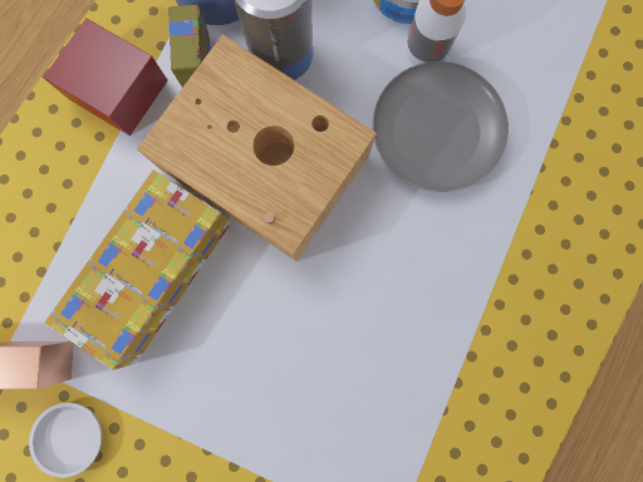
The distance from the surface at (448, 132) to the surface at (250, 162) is 210 millimetres.
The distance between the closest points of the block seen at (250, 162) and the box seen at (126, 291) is 4 millimetres.
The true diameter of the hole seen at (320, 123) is 16 millimetres.
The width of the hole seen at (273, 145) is 37 millimetres.
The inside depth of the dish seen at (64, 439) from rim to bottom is 11 millimetres.
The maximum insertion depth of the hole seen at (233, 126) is 9 millimetres.
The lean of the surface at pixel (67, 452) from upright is 90 deg.
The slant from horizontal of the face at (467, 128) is 0 deg.
